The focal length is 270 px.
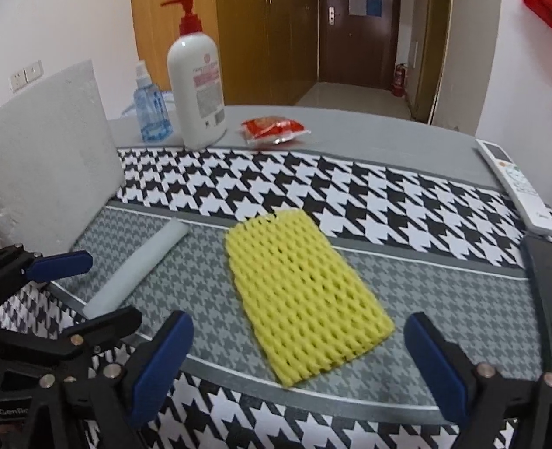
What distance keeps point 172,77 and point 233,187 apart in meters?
0.15

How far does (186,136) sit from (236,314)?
238 millimetres

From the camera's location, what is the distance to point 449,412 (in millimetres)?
55

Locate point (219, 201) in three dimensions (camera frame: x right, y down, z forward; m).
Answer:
(-0.051, -0.021, 0.238)

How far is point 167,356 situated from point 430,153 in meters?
0.34

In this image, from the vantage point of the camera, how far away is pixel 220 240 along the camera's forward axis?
0.664ft

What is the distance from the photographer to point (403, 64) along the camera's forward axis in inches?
105.95

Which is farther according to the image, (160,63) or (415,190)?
(160,63)

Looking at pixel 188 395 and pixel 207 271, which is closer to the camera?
pixel 188 395

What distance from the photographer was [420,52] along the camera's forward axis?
6.367 feet

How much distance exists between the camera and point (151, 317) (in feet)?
0.51

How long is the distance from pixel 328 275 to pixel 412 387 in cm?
8.2

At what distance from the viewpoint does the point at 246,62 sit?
4.696 feet

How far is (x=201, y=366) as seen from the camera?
0.13m

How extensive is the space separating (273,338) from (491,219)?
22.8 cm

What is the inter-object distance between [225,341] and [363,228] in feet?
0.43

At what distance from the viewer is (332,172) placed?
261mm

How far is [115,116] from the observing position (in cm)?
124.8

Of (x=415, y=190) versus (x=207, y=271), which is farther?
(x=415, y=190)

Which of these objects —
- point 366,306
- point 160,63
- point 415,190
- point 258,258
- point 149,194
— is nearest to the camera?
point 366,306

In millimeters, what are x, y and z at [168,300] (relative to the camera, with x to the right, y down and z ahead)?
(-73, 50, 165)

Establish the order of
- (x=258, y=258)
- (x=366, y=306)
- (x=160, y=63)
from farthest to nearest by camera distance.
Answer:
(x=160, y=63) > (x=258, y=258) > (x=366, y=306)

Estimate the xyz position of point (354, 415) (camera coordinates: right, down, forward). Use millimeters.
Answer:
(37, 95, 105)
